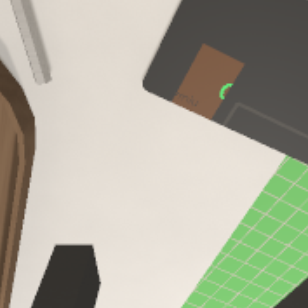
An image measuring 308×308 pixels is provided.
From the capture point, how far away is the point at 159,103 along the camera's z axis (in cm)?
16.2

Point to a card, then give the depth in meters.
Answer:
(277, 67), 0.147 meters

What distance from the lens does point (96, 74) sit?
15.8 centimetres

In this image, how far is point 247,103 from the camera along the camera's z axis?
15.6cm

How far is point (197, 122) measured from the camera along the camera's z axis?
6.48 inches

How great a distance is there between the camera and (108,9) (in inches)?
5.69

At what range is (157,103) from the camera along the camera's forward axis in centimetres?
16.2

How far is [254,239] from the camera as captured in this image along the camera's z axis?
197mm
